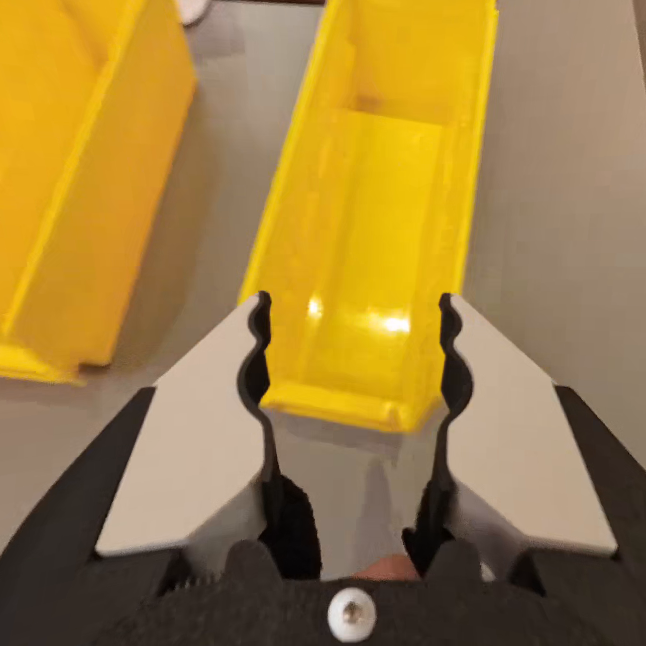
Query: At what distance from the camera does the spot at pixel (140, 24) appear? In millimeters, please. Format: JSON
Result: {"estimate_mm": 280}
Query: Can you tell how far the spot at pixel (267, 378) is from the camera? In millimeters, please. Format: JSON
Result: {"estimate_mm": 111}
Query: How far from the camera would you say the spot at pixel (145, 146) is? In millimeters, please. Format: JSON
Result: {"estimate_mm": 311}
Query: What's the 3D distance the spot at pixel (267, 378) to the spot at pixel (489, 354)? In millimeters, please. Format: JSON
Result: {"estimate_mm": 59}
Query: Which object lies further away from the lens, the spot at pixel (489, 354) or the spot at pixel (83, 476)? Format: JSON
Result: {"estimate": "spot at pixel (489, 354)"}
